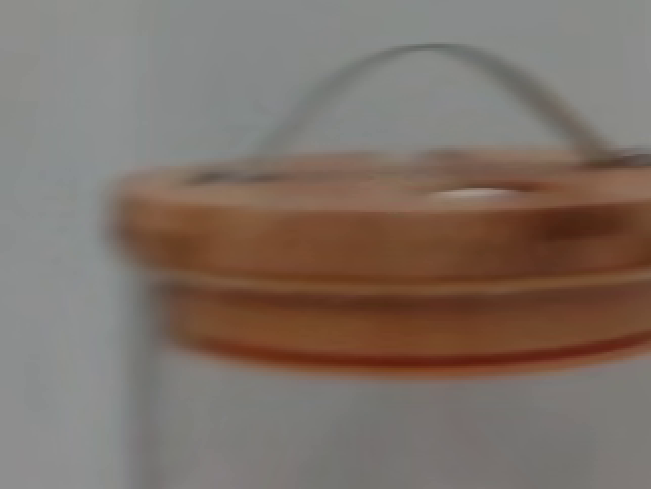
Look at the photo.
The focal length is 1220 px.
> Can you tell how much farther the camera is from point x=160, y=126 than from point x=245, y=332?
13.3 inches.
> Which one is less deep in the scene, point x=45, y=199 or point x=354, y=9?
Point x=354, y=9.
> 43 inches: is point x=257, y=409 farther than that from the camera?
No.
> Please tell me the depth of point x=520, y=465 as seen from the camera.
18.9 inches.
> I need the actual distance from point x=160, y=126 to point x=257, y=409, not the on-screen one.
5.7 inches.
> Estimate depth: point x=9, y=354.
27.8 inches.
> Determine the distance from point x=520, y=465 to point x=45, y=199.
12.3 inches.
